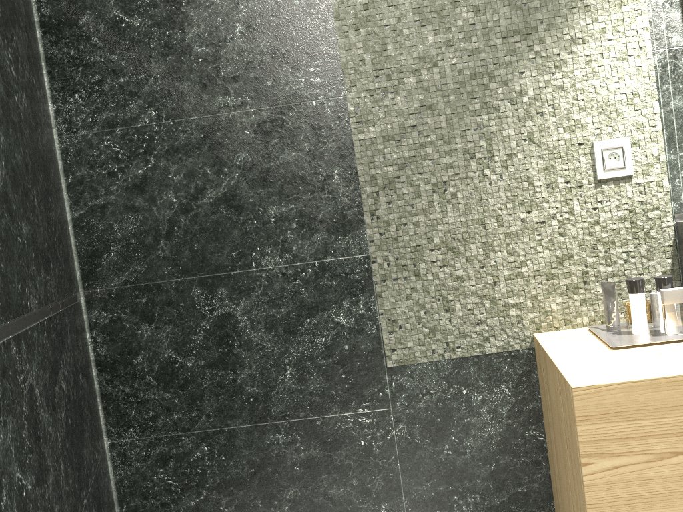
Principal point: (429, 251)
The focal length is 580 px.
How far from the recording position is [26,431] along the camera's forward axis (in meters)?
1.12

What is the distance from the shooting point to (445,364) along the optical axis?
2.04m

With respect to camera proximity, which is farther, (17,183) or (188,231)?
(188,231)

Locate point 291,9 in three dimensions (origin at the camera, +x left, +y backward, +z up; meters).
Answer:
(0.47, -1.99, 0.83)

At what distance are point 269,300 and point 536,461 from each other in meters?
1.09

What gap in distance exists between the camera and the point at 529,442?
2.05 meters

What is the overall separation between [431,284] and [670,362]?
83cm

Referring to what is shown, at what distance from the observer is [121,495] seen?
2108mm

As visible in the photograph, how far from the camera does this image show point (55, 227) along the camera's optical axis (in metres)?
1.78

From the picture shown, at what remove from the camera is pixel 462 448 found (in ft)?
6.74

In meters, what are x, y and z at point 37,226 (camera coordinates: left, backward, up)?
(1.02, -1.53, 0.07)

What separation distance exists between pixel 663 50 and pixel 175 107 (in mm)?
1678

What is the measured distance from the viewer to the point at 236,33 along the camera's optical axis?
2.00 m

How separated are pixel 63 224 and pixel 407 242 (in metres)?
1.15

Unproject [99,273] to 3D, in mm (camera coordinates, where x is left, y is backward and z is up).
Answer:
(1167, -2065, -76)

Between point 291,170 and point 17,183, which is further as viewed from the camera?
point 291,170

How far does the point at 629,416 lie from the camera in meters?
1.38

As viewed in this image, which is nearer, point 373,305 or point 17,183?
point 17,183

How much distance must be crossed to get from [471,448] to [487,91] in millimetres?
1243

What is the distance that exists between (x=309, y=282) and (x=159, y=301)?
0.54m

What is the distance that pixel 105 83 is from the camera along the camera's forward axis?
6.65 ft
